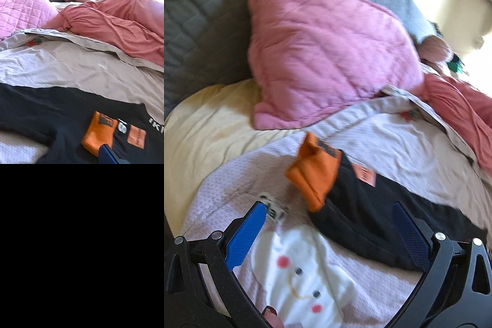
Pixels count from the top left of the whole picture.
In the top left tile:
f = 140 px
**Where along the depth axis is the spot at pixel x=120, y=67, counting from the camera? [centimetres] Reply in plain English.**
The spot at pixel x=120, y=67 lies at roughly 49.7cm from the camera.

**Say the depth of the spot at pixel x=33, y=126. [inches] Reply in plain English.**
The spot at pixel x=33, y=126 is at a depth of 8.6in.

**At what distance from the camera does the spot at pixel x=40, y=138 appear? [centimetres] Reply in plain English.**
The spot at pixel x=40, y=138 is at a depth of 20.8cm.

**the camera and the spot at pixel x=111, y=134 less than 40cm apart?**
Yep

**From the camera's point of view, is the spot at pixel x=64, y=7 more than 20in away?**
Yep

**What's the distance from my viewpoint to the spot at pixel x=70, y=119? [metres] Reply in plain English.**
The spot at pixel x=70, y=119 lies at roughly 0.256m from the camera.

